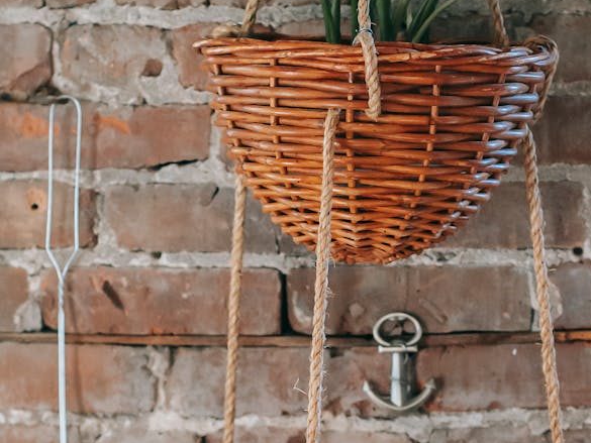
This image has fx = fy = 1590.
Longest side of the metal anchor ornament — how long? -> 0.09m
How much is the width of the metal anchor ornament? -> 0.06m
Longest visible extent of the red brick at (x=416, y=298)? -> 0.21m
What's the z-distance of the metal anchor ornament from the camera? -> 1.38m
